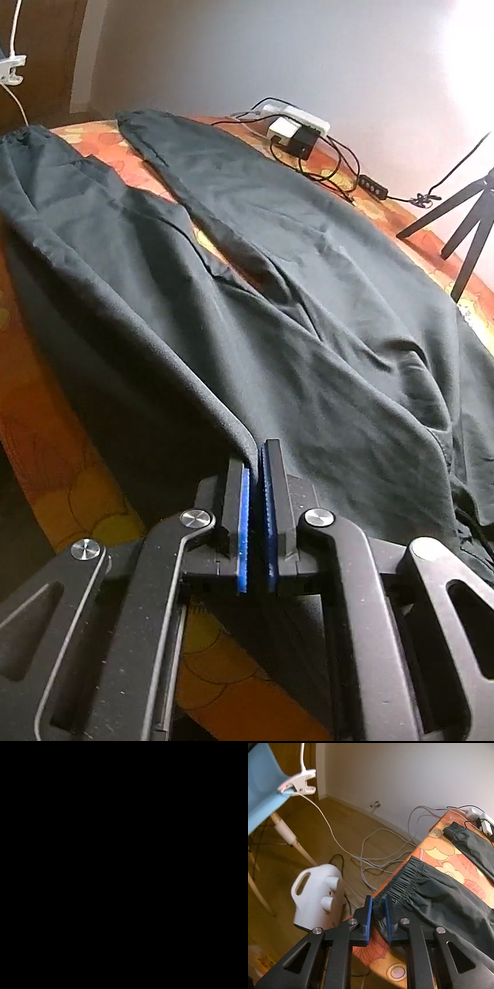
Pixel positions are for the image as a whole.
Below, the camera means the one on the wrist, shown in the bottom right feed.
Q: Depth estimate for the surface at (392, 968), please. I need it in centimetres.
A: It's 8.2 cm away.
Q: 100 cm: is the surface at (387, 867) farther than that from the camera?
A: nope
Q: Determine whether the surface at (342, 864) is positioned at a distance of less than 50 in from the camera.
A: yep
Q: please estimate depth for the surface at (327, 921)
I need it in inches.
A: 9.5 in or so.
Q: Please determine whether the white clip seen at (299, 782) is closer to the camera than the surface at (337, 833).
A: yep
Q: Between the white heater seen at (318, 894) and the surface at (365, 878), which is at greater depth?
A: The farther one is the surface at (365, 878).
